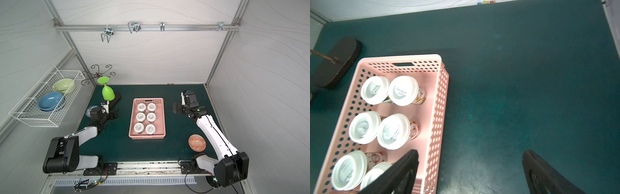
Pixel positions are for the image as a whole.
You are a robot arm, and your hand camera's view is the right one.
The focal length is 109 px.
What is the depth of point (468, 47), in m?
0.367
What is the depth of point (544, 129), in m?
0.268
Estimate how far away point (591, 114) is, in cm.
26.0
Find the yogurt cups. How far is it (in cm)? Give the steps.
Position in the image: (403, 90)
Opposite edges: (405, 76), (408, 104)
Size in pixels = √((408 - 405)² + (104 - 76)²) = 28 px
Physical size ≈ 6.8 cm
Depth = focal length × physical size / size in pixels = 109 × 6.8 / 28 = 26.5 cm
